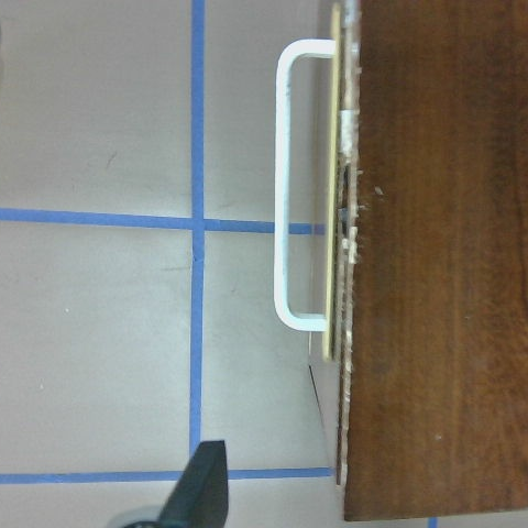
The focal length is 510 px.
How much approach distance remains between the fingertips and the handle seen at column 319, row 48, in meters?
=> 0.142 meters from the fingertips.
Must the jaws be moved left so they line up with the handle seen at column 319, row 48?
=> yes
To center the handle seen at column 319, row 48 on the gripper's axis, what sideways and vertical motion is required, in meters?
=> It's 0.024 meters to the left and 0.163 meters up in the gripper's frame.
